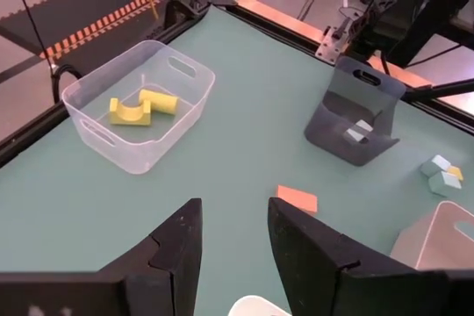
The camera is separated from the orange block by 418 millimetres.
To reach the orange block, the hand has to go right.
